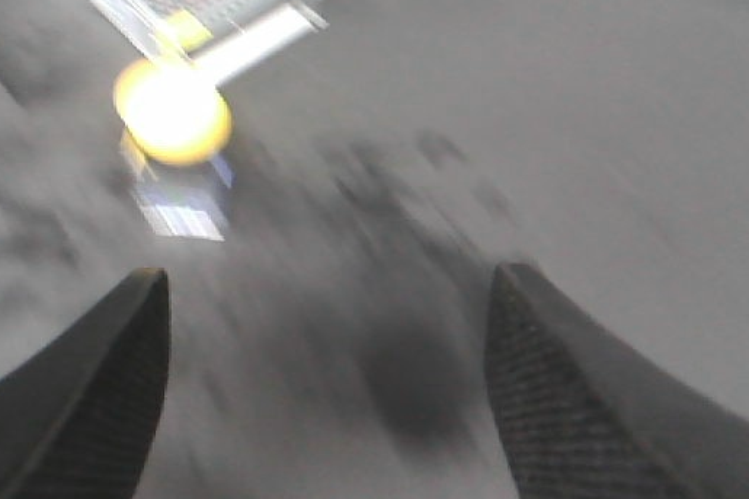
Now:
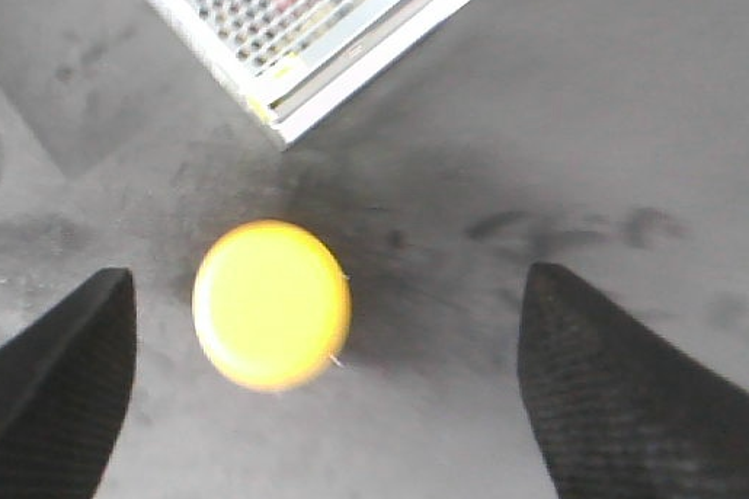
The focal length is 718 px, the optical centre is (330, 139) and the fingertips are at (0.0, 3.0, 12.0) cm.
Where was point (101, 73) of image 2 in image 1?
[54, 48]
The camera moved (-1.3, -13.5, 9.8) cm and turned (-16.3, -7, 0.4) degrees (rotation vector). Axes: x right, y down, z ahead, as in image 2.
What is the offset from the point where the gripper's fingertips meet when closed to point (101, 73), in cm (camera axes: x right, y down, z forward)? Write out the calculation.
Same point in image 1: (54, 48)
Lens distortion: small
Corrected for the turn = (54, 48) rotated by (16.3, 7, -0.4) degrees = (132, -164)
Disparity in y = -164 - 73 = -237 px
Pixels from centre = -164 - 139 = -303 px
Depth = (focal length * move down - pixels from centre * move ahead) / disparity = (718 * (-13.5) - (-303) * 9.8) / (-237) = (-9693 - (-2969.4)) / (-237) = -6723.6 / (-237) = 28.4 cm
Right of the camera = (x - centre x) * depth / focal length = (101 - 330) * 28.4 / 718 = -9.1 cm
Down from the camera = (y - centre y) * depth / focal length = (73 - 139) * 28.4 / 718 = -2.6 cm
Offset = (right, down, depth) - fingertips = (-9.1, -2.6, 28.4) - (0.0, 3.0, 12.0) = (-9.1, -5.6, 16.4) cm
Between the fingers? no
